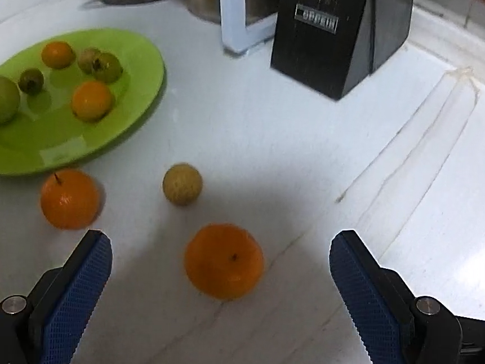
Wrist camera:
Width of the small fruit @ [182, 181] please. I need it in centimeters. 2.7 cm
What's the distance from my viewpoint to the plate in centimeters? 27.5 cm
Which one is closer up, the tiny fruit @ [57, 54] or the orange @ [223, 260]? The orange
